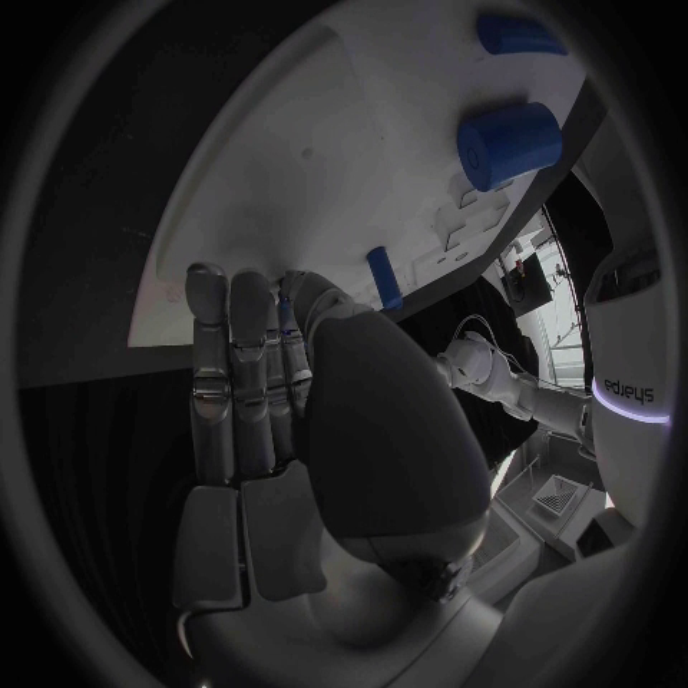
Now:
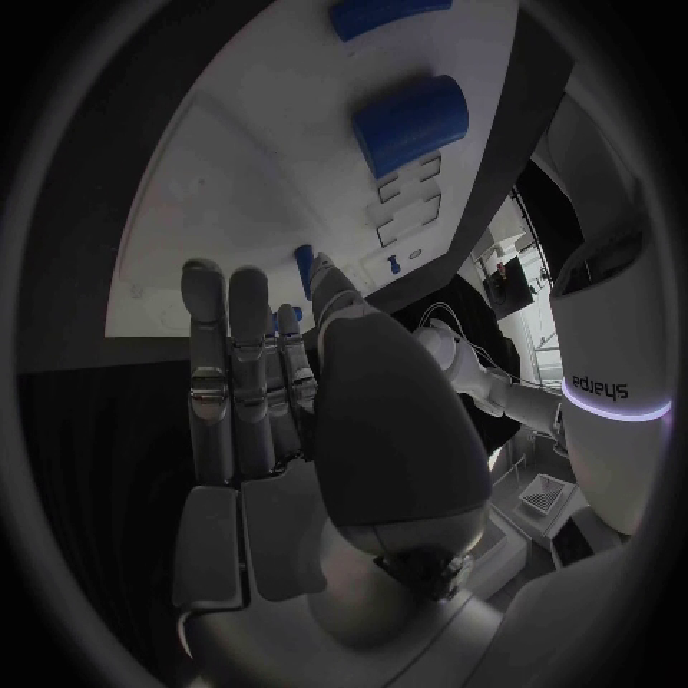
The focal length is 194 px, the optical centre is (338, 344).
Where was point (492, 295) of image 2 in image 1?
[510, 293]
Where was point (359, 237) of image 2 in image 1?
[422, 239]
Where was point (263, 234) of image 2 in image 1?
[344, 230]
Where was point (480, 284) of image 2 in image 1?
[499, 281]
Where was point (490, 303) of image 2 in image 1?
[509, 300]
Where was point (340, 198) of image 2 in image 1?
[421, 199]
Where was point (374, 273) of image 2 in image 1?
[421, 273]
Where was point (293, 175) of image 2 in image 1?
[390, 166]
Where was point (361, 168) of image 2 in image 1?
[449, 170]
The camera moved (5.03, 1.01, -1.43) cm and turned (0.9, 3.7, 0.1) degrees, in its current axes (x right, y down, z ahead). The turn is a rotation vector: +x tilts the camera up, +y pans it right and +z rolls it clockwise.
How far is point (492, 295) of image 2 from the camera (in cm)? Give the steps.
Same point in image 1: (510, 293)
Lens distortion: too large to triangulate
Depth by eye ≈ 145.7 cm
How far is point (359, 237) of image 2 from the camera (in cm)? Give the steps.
Same point in image 1: (422, 239)
Lens distortion: too large to triangulate
Depth by eye ≈ 19.4 cm
